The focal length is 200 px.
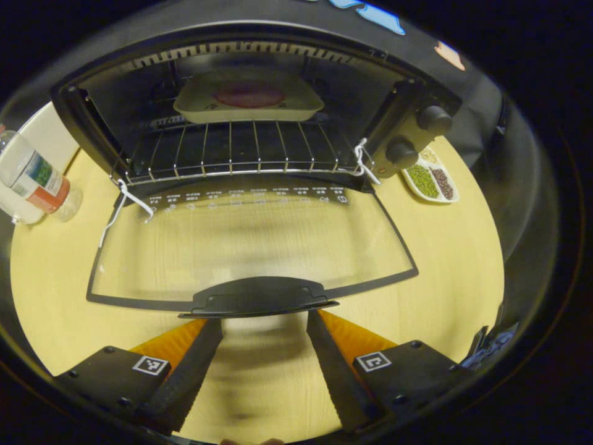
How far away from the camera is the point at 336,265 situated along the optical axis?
20.2 cm

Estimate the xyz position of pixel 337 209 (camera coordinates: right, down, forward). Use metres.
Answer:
(0.049, -0.018, 0.232)

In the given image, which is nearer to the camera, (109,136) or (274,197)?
(109,136)

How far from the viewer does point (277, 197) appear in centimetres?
22.1

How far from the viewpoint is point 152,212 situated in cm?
17.8

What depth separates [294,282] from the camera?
11.9cm

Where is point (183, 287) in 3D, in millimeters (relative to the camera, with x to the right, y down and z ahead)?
(-105, 72, 156)

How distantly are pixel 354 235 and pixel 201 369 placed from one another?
20.6cm

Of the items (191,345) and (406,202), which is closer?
(191,345)

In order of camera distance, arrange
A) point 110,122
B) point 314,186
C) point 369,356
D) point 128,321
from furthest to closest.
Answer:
point 314,186, point 128,321, point 110,122, point 369,356

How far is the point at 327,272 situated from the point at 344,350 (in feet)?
0.375

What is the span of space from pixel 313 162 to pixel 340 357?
0.635 feet

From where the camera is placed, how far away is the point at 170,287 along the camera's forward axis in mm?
153

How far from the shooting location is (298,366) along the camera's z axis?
5.80 inches

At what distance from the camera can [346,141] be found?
21.4cm

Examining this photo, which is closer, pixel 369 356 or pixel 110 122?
pixel 369 356

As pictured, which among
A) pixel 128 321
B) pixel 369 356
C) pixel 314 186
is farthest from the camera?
pixel 314 186

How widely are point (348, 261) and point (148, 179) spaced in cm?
23.5

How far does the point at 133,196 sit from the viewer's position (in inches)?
5.74

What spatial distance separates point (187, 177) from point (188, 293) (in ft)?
0.435

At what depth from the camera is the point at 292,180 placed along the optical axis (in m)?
0.235

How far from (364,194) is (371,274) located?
0.374ft

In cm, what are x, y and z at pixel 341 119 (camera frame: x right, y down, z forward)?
(6.2, -14.1, 20.9)
